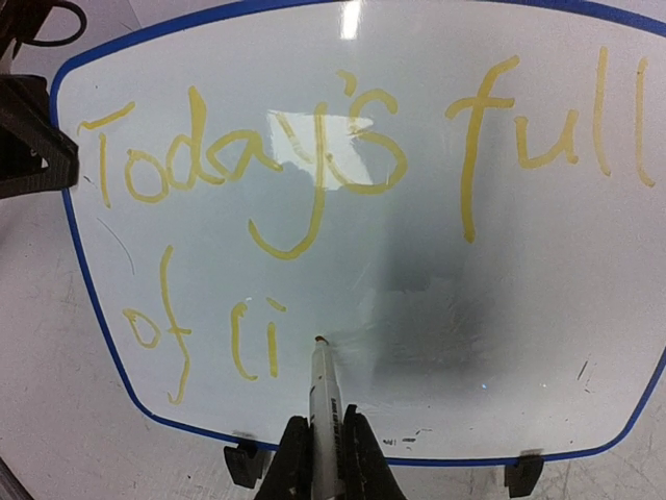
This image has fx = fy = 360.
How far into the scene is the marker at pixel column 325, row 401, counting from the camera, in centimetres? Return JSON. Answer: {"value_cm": 9.7}
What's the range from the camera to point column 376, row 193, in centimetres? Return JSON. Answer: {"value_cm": 11.7}
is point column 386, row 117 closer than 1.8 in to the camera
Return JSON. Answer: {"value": false}
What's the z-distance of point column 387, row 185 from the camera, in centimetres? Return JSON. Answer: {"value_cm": 11.5}
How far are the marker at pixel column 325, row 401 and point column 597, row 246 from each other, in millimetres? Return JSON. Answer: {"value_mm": 110}
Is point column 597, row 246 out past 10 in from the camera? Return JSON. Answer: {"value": false}
